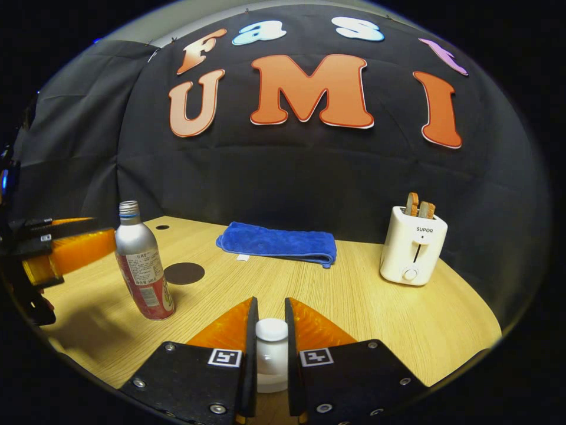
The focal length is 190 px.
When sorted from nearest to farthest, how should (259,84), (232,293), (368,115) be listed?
(232,293), (368,115), (259,84)

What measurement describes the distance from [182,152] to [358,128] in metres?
0.604

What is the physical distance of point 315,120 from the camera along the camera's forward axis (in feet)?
1.463

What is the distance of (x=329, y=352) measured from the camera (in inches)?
2.46

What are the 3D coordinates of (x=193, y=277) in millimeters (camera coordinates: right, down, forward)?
(-183, 151, 333)

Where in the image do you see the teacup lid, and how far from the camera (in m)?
(271,330), 0.097 m

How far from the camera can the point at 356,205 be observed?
50.5 cm

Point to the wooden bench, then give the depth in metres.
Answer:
(373, 312), 0.241 metres

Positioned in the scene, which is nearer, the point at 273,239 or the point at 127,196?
the point at 273,239

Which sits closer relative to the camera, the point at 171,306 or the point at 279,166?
the point at 171,306

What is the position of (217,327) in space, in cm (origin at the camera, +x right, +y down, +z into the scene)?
(-3.9, 8.1, 9.1)

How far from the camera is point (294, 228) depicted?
0.590 meters

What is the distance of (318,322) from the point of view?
0.101 metres

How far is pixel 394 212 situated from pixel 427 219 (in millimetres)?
99

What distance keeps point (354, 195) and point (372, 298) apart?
1.043 feet

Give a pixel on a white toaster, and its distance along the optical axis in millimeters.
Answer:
[412, 251], 286 millimeters

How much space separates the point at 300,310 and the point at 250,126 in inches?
21.53

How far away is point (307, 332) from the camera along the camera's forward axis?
0.294 feet

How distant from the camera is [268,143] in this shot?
1.670 feet

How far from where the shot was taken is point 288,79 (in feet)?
1.372

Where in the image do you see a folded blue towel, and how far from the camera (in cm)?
(276,243), 50.2 cm
